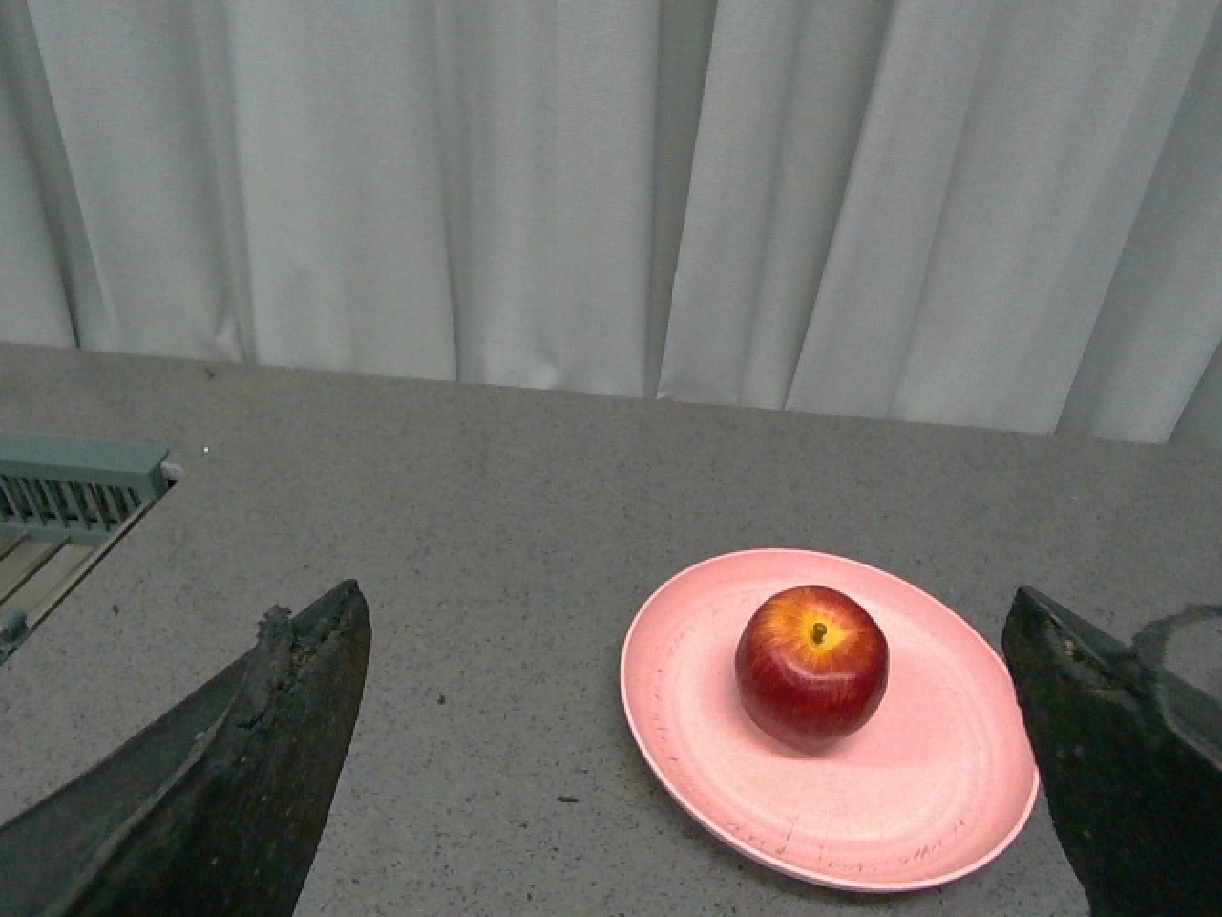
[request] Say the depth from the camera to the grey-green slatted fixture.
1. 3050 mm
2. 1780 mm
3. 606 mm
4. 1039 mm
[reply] 3.
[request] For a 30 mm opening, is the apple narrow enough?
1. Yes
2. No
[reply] 2.
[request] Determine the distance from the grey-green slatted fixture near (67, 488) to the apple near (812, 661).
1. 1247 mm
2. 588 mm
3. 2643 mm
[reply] 2.
